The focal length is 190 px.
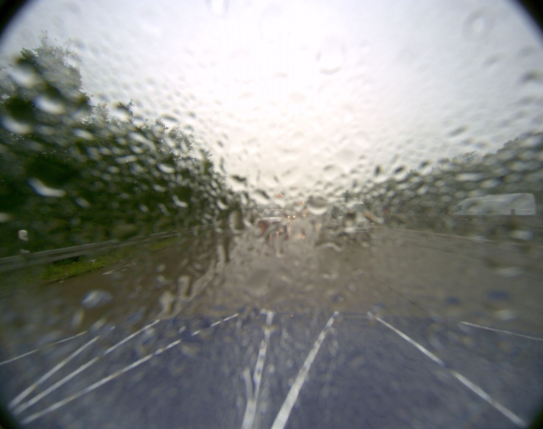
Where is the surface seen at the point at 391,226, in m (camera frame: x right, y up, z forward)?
(11.25, -0.94, 18.00)

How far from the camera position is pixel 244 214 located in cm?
6224

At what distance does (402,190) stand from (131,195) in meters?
67.2

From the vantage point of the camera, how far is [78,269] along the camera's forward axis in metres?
6.32

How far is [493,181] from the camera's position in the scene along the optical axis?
33465 millimetres

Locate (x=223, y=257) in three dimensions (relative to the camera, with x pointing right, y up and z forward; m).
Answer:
(-1.89, -1.61, 7.41)

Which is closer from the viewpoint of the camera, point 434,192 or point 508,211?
point 508,211

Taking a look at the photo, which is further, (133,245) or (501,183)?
(501,183)

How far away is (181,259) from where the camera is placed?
7250 millimetres

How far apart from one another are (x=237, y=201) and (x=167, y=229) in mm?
28164

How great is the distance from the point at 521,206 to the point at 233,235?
76.6ft

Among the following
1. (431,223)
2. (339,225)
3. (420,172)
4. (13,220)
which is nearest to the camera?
(13,220)

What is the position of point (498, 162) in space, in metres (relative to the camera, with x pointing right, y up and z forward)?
(38.90, 9.36, 32.80)

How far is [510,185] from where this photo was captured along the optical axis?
100 feet

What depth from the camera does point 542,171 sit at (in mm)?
28321

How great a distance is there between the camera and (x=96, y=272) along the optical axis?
5.59m

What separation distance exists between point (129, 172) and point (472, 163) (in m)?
57.6

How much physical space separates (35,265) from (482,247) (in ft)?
50.5

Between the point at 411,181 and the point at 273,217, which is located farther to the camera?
the point at 411,181

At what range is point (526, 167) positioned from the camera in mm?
29082

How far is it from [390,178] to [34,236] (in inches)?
3307

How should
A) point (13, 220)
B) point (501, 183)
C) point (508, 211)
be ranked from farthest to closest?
point (501, 183), point (508, 211), point (13, 220)

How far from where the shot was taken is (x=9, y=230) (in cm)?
688
